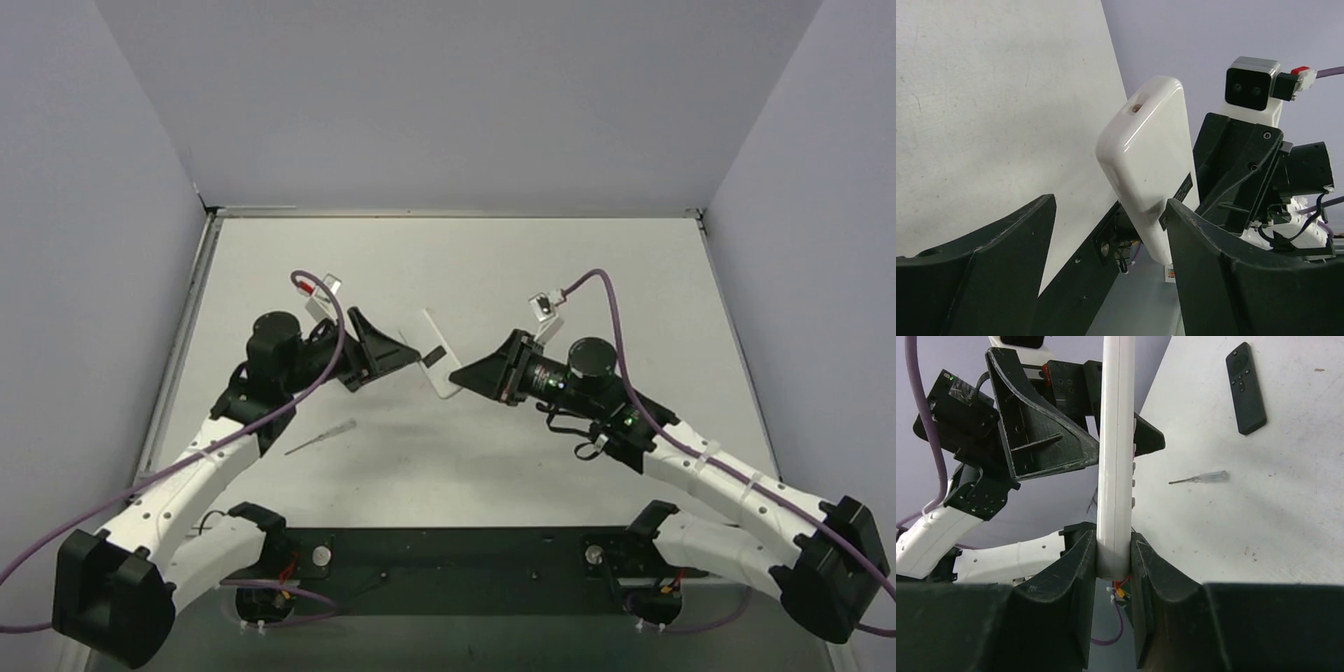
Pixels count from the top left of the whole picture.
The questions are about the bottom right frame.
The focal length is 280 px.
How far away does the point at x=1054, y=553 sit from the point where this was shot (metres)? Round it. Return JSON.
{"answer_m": 0.47}
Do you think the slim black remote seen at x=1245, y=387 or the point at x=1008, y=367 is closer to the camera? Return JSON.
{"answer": "point at x=1008, y=367"}
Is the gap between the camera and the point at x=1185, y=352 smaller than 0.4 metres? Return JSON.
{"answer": false}
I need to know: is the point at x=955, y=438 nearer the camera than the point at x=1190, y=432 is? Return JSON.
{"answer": true}
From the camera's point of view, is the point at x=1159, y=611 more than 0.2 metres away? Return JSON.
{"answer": false}
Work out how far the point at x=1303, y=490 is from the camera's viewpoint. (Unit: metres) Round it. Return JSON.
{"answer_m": 0.30}
